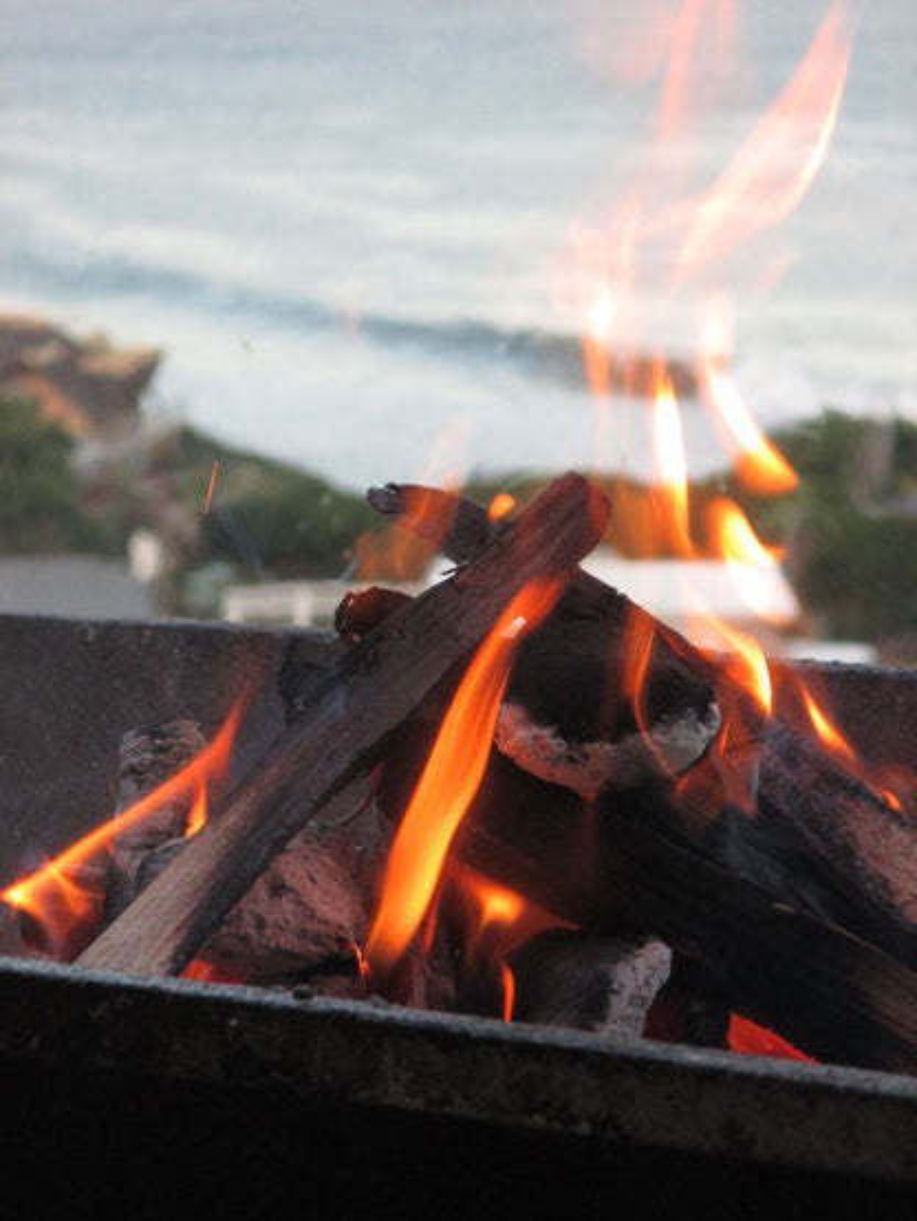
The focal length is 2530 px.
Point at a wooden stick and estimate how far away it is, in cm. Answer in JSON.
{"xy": [347, 730], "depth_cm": 92.7}
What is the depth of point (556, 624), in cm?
97.9
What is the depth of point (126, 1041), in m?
0.77
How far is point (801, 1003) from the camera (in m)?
0.87
